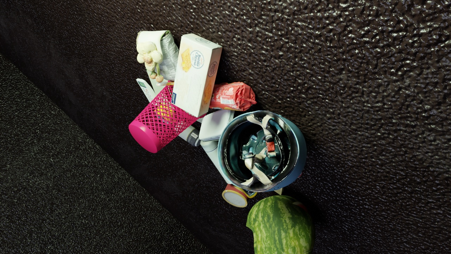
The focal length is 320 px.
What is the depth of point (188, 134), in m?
1.293
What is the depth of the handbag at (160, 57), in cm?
98.6
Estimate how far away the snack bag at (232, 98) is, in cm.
94.3
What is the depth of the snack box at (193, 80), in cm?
90.7
